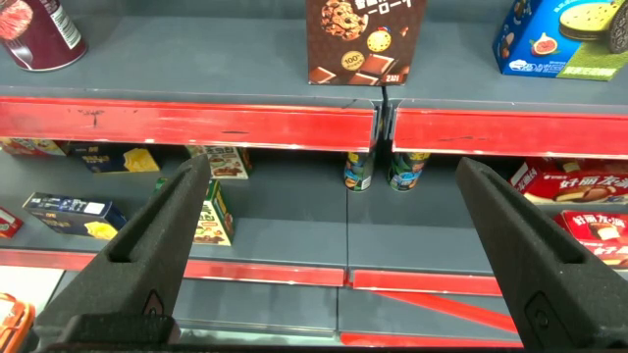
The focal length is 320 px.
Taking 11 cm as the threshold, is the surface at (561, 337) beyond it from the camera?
no
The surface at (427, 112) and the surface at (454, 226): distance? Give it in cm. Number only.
37.8
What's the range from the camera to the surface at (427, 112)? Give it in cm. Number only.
29.4
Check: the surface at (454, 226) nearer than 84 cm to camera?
yes
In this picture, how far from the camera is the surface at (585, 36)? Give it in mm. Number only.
274
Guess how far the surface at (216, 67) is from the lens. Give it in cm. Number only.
31.6
